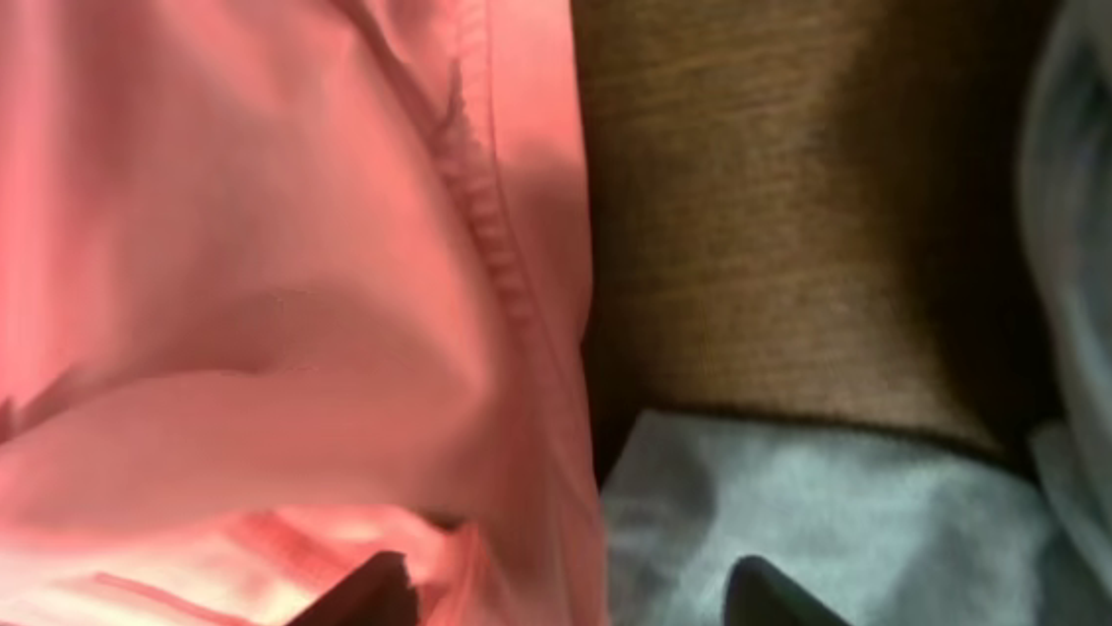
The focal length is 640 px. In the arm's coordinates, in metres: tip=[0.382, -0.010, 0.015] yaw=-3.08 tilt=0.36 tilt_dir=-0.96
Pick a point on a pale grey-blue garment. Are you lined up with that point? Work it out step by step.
Pale grey-blue garment: pixel (809, 550)
Going straight down, the gripper lands at: (579, 554)
Error right in the image ≈ 0.038 m
Error up in the image ≈ 0.001 m
Image right, in the arm's axes = (cos(yaw), sin(yaw)) = (cos(-3.08), sin(-3.08)) = (-0.998, -0.062)
Image up, in the arm's axes = (-sin(yaw), cos(yaw)) = (0.062, -0.998)
Move = error right × image right + error up × image up = 0.038 × (-0.998, -0.062) + 0.001 × (0.062, -0.998) = (-0.038, -0.003) m
Goal = tip + move = (0.382, -0.010) + (-0.038, -0.003) = (0.344, -0.013) m
Length of the move = √((-0.038)² + (-0.003)²) = 0.038 m
Lined up (within 0.02 m)? 0.038 ≥ 0.02, so no
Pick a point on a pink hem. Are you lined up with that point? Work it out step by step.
Pink hem: pixel (516, 394)
Going straight down, the gripper lands at: (579, 554)
Error right in the image ≈ -0.011 m
Error up in the image ≈ 0.026 m
Image right, in the arm's axes = (cos(yaw), sin(yaw)) = (cos(-3.08), sin(-3.08)) = (-0.998, -0.062)
Image up, in the arm's axes = (-sin(yaw), cos(yaw)) = (0.062, -0.998)
Move = error right × image right + error up × image up = -0.011 × (-0.998, -0.062) + 0.026 × (0.062, -0.998) = (0.013, -0.025) m
Goal = tip + move = (0.382, -0.010) + (0.013, -0.025) = (0.395, -0.035) m
Length of the move = √(0.013² + (-0.025)²) = 0.028 m
Lined up (within 0.02 m)? 0.028 ≥ 0.02, so no
